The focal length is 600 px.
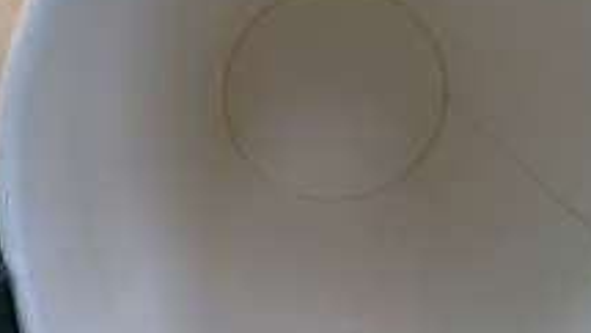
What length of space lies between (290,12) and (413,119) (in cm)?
3.5

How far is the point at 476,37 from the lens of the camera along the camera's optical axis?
0.330ft

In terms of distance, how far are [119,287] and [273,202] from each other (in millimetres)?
55

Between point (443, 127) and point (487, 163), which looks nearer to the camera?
point (487, 163)

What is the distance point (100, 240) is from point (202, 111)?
43mm

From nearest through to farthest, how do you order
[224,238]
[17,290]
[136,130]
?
[17,290], [136,130], [224,238]

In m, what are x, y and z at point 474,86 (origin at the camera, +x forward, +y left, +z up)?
(0.112, -0.032, 0.014)

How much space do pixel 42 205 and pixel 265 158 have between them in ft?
0.237

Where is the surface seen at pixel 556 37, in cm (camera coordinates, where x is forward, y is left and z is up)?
(8.6, -3.5, 1.7)

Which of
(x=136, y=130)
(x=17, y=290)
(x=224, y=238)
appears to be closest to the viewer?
(x=17, y=290)

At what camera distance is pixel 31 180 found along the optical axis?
0.229 feet

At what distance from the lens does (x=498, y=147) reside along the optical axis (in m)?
0.105

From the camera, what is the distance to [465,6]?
0.098m

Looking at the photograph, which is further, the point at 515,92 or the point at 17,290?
the point at 515,92

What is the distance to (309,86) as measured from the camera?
132 millimetres

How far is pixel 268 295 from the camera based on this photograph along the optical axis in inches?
4.25

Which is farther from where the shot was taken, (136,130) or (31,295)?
(136,130)

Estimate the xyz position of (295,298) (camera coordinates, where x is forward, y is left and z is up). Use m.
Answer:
(0.109, 0.000, -0.024)

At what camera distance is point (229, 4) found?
0.102 meters

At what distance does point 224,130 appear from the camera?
0.133 m

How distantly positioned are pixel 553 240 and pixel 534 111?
2.0cm

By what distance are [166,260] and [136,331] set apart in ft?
0.048

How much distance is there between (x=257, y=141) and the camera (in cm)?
13.8
